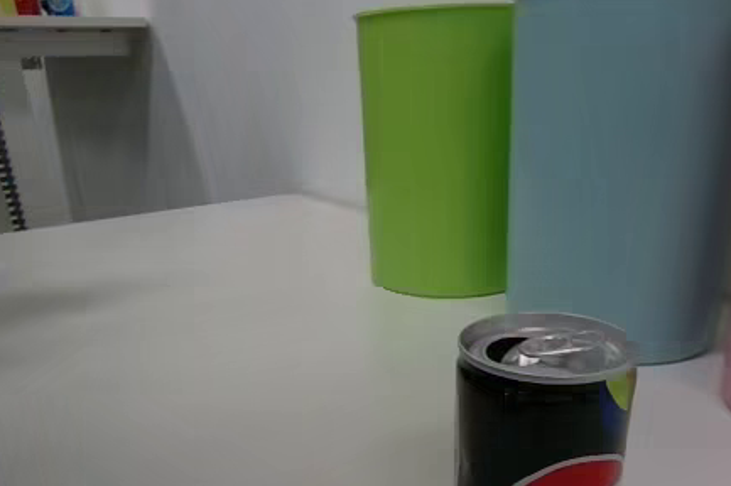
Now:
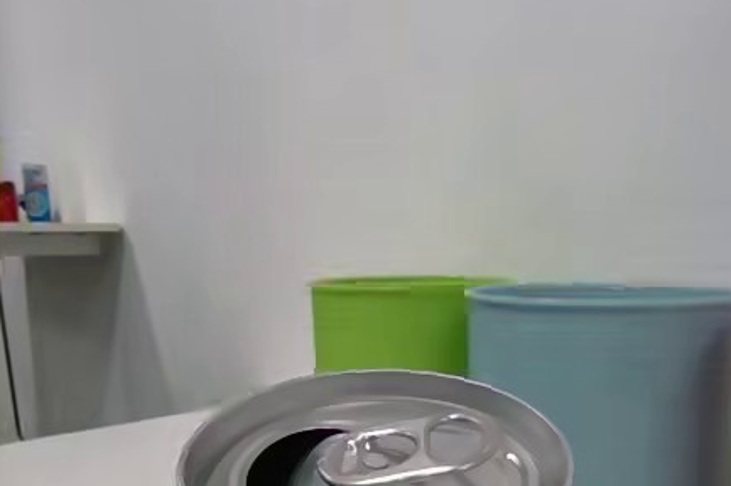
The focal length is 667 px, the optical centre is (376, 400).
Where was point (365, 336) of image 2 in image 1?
[410, 60]
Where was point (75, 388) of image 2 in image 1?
[112, 206]
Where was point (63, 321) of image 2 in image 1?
[94, 135]
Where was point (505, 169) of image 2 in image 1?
out of view
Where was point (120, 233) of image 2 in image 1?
[147, 29]
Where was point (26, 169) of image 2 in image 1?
out of view
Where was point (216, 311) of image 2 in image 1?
[252, 101]
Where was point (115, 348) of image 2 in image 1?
[150, 156]
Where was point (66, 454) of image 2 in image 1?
[120, 232]
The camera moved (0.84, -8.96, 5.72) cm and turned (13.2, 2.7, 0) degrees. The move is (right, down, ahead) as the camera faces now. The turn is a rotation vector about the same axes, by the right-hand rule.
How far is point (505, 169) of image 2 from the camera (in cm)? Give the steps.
Same point in image 1: out of view, so can't triangulate
Depth ≈ 63.3 cm
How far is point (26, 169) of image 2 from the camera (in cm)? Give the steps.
Same point in image 1: out of view, so can't triangulate
Depth ≈ 150.4 cm
